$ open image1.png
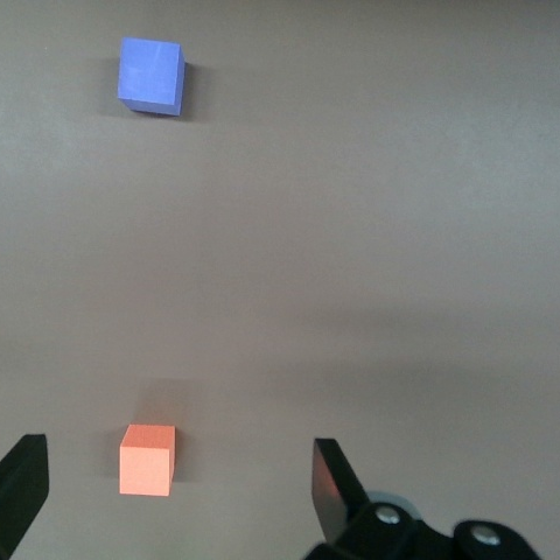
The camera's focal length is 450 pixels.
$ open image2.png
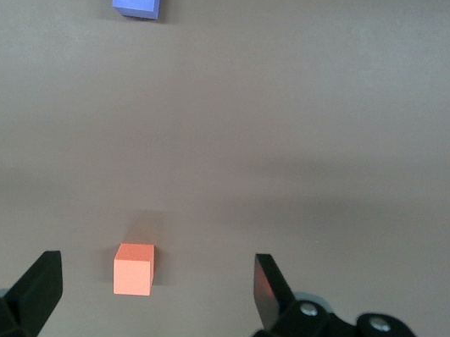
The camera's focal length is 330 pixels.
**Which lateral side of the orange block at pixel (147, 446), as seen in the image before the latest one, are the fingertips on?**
right

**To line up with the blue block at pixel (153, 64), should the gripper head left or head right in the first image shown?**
left

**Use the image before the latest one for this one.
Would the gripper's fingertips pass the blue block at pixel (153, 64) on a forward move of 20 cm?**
no

